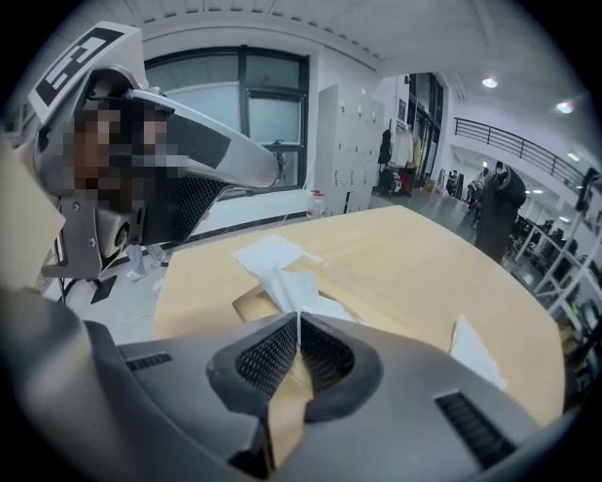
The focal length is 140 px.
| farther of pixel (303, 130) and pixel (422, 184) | Pixel (422, 184) |
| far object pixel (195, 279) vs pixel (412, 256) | Pixel (412, 256) |
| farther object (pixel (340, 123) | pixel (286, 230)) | Pixel (340, 123) |
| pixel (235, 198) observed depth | 7 feet |
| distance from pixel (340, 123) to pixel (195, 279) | 6 feet |
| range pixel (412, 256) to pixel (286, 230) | 1 foot |
